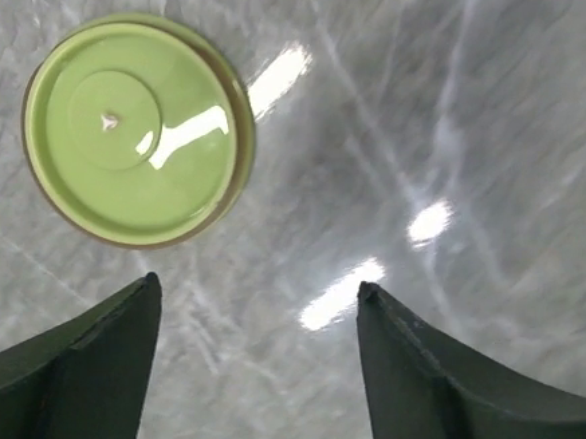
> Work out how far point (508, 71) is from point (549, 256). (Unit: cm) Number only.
9.2
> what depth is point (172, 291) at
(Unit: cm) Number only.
28.5
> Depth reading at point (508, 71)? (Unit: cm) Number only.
24.0
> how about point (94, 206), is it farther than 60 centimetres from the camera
No
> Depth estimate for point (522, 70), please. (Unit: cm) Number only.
24.0
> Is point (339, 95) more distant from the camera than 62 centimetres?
No
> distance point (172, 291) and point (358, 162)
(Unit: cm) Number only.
12.2
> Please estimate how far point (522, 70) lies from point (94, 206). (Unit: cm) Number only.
21.6
